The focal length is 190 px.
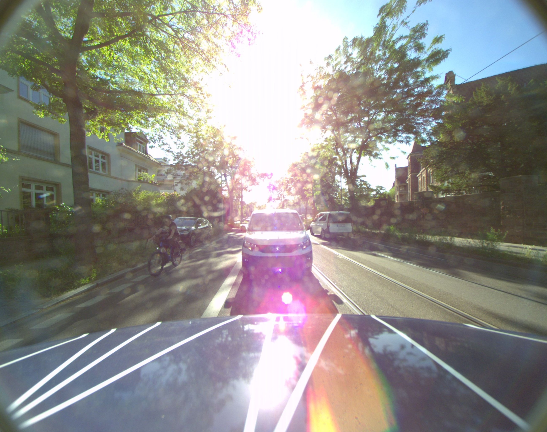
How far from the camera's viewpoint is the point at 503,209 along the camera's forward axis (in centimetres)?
830

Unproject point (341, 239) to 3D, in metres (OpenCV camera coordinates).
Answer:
(3.70, 1.16, 10.57)

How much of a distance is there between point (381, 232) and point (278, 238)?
29.7ft

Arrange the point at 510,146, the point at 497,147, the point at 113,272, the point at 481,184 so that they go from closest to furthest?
the point at 113,272, the point at 510,146, the point at 497,147, the point at 481,184

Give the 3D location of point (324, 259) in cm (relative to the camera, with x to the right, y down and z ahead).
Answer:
(190, 156, 729)

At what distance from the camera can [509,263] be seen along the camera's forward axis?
5.72 m

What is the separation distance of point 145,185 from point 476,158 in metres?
26.8

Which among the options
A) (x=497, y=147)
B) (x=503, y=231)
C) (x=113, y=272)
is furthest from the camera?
(x=497, y=147)

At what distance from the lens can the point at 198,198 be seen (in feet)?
87.8

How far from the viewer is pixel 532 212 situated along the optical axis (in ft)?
24.5

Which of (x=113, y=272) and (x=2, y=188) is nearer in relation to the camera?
(x=113, y=272)

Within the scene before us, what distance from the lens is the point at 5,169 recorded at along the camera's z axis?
9835 mm

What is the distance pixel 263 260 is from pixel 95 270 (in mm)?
4810

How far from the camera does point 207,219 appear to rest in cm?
2704

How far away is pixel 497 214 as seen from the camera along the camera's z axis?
8586 mm

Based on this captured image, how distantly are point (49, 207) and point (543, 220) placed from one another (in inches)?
948

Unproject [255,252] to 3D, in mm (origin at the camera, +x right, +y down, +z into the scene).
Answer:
(-438, 767, 4317)

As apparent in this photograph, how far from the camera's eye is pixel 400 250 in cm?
892

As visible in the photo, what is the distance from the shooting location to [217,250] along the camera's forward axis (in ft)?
32.7

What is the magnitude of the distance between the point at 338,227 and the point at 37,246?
41.6 ft

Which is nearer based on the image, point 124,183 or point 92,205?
point 92,205

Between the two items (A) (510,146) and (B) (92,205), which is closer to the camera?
(A) (510,146)

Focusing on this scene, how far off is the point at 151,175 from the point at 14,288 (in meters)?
21.3
